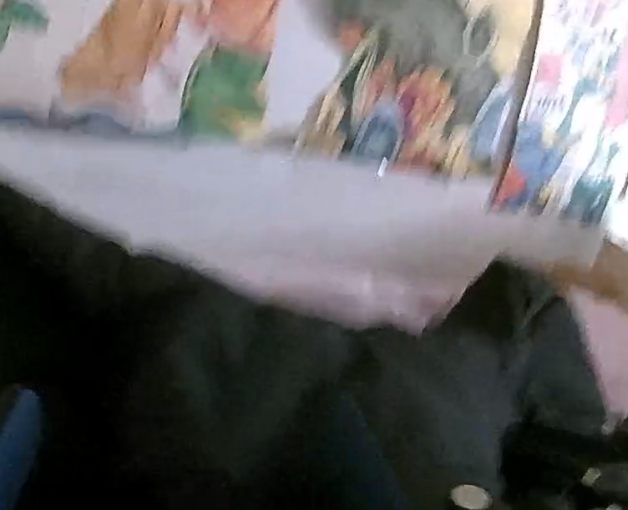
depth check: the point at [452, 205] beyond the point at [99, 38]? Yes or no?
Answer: Yes
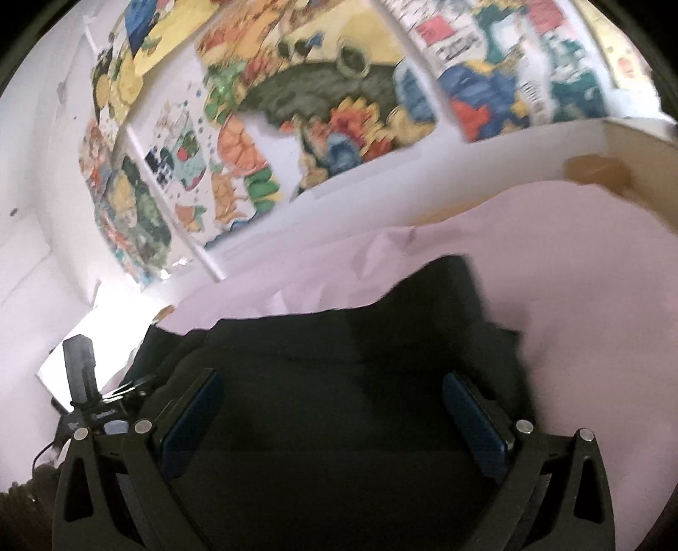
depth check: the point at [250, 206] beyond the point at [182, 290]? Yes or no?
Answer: No
